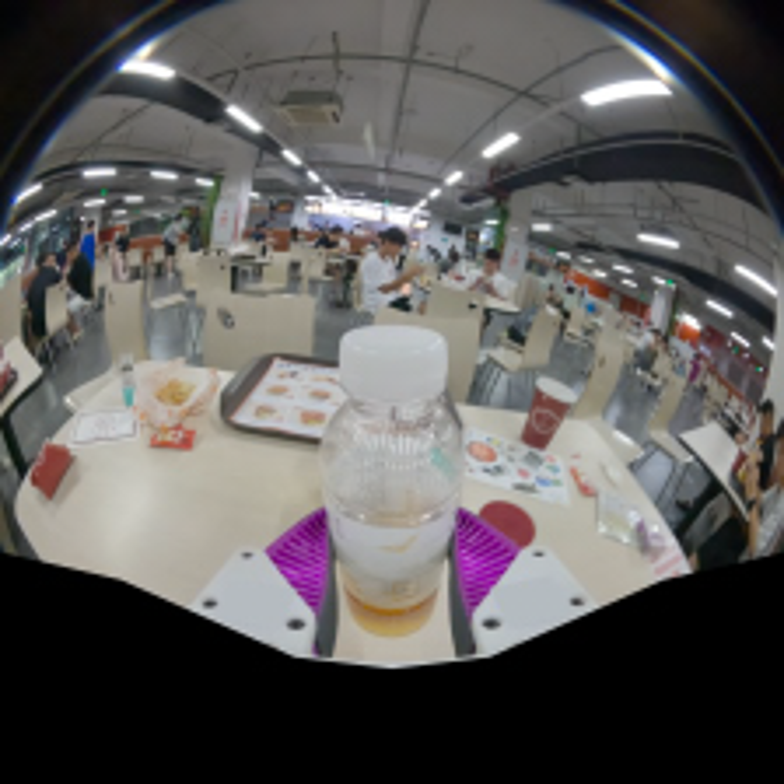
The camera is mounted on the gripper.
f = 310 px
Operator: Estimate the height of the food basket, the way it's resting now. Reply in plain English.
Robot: The food basket rises 0.063m from the table.
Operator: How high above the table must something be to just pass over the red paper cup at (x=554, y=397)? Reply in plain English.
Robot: The top of the red paper cup at (x=554, y=397) is 0.121m above the table.
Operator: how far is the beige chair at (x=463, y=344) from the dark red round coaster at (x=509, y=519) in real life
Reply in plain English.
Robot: A straight line from the dark red round coaster at (x=509, y=519) to the beige chair at (x=463, y=344) would be 0.638m long.
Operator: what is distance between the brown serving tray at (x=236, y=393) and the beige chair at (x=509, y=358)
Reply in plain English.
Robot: Between the brown serving tray at (x=236, y=393) and the beige chair at (x=509, y=358), the distance is 2.032m.
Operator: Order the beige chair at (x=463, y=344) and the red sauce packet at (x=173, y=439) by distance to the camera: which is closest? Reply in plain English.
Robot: Between the beige chair at (x=463, y=344) and the red sauce packet at (x=173, y=439), the one more in the foreground is the red sauce packet.
